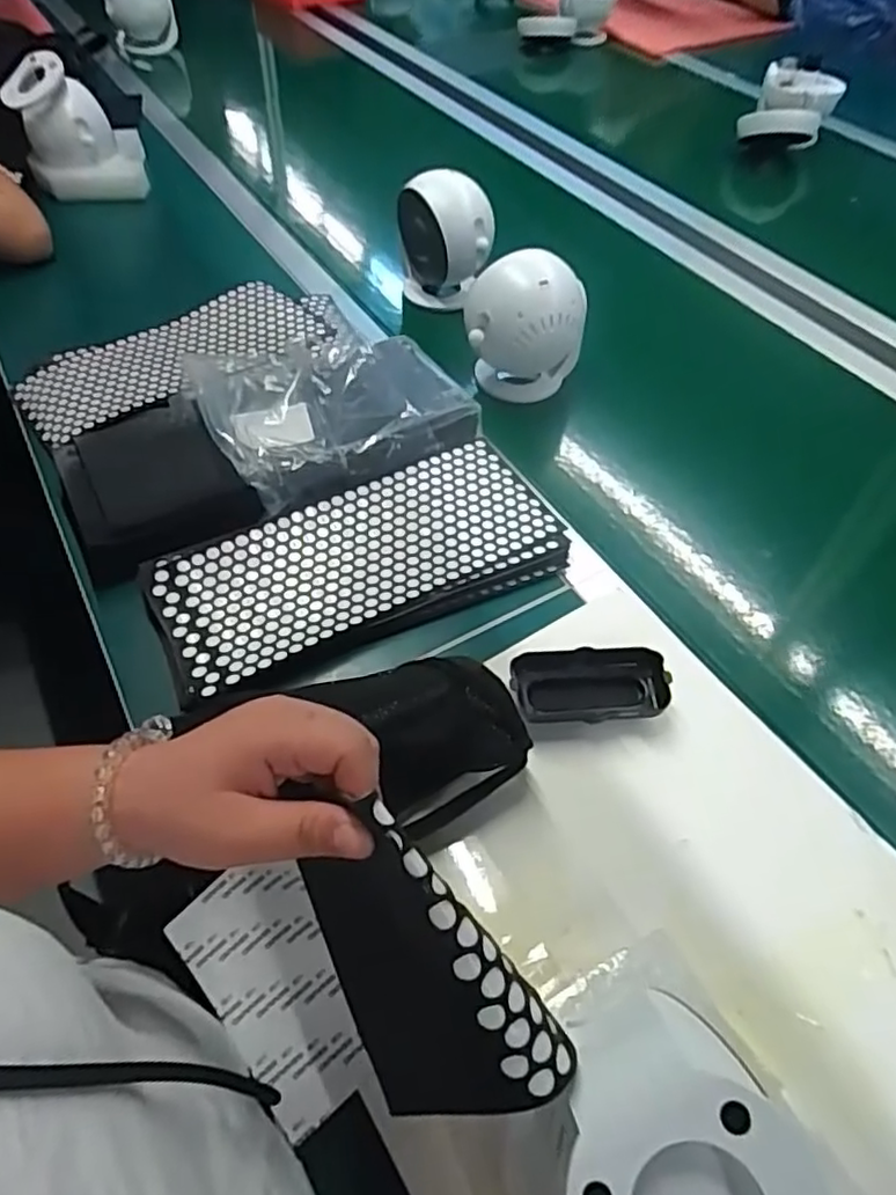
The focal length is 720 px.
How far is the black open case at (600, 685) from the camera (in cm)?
52.1
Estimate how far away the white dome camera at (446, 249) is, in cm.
82.9
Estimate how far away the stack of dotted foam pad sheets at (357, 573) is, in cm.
59.1
